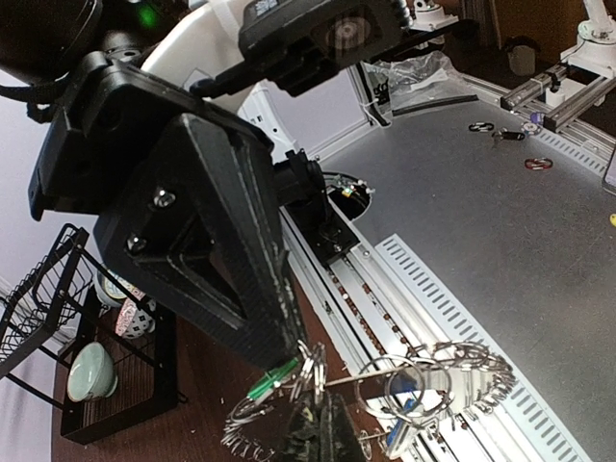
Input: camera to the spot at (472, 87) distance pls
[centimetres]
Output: 64.7 cm
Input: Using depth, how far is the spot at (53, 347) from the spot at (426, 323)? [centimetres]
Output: 92.0 cm
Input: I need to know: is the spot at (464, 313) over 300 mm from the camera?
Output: yes
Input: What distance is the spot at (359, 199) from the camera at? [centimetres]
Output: 55.8 cm
